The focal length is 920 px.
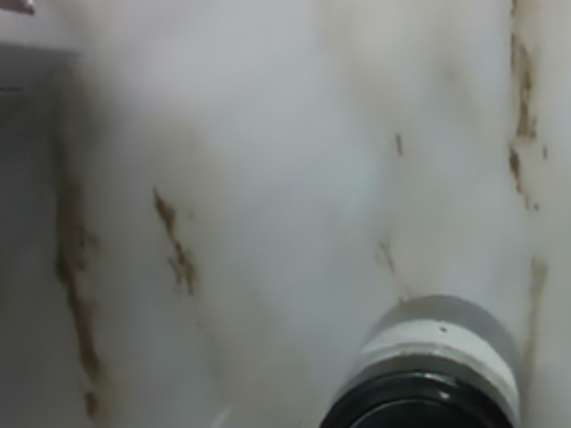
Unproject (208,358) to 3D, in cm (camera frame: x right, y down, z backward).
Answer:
(-3.1, 6.0, -39.2)

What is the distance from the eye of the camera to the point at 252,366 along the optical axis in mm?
388

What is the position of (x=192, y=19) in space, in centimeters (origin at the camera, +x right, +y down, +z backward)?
(-3.6, -7.7, -37.5)

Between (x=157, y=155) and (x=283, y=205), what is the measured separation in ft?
0.180

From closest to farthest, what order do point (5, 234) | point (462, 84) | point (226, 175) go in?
point (462, 84) → point (226, 175) → point (5, 234)

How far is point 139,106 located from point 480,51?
0.139 meters

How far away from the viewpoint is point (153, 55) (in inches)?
14.97

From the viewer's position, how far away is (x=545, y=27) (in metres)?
0.342

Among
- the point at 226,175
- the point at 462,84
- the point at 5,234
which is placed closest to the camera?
the point at 462,84

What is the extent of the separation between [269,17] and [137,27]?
53 mm

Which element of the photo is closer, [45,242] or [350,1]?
[350,1]

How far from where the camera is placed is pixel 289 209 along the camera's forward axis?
37.5 cm

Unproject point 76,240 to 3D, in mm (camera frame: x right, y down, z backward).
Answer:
(-85, 11, -398)

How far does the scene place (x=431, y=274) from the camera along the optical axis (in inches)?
14.40

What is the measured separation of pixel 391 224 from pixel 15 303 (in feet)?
0.531

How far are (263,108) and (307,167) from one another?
0.029 meters

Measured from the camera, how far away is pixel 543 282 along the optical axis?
0.355 meters

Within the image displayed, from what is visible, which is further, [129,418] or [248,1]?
[129,418]

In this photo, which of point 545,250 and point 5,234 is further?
point 5,234

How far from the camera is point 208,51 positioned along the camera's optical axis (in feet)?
1.229

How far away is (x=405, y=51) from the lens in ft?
1.169

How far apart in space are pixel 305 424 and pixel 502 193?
0.127 meters

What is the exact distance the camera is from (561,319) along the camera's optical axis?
35.5cm
